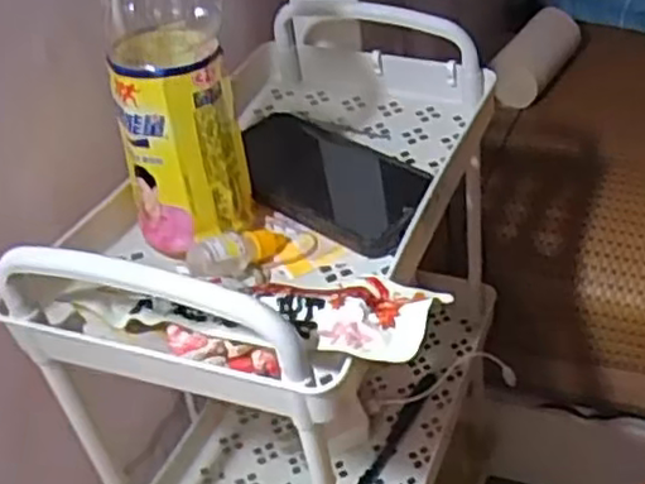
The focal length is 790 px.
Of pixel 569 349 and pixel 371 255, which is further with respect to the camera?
pixel 569 349

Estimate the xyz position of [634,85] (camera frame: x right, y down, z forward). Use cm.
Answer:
(39.1, -19.7, 93.3)

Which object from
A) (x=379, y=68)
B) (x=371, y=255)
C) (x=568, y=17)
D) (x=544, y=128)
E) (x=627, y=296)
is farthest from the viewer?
(x=568, y=17)

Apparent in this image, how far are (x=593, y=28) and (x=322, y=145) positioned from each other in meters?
0.571

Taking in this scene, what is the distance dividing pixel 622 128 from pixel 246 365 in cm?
60.2

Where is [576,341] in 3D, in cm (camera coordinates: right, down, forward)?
(24.8, 9.9, 75.0)

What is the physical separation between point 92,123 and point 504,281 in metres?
0.406

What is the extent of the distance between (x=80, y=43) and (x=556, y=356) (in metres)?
0.515

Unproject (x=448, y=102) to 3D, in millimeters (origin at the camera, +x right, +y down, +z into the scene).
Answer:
(97, -107, 596)

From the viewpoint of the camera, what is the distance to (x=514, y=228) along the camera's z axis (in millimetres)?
768

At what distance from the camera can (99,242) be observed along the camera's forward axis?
0.515 m

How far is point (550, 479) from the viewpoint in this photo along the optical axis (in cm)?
90.5

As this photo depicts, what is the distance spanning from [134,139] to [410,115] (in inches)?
8.51

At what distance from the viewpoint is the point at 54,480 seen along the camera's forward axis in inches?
22.60

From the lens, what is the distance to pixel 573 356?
2.489 ft

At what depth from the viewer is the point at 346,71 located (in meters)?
0.619

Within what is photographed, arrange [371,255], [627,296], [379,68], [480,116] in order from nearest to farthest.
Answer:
[371,255] → [480,116] → [379,68] → [627,296]

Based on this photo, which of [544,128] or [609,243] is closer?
[609,243]

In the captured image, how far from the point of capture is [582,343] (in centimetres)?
74.7

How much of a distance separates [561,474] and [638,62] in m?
0.525

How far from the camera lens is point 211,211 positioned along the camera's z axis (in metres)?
0.491

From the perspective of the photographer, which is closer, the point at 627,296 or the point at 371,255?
the point at 371,255

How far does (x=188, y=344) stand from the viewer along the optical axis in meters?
0.426
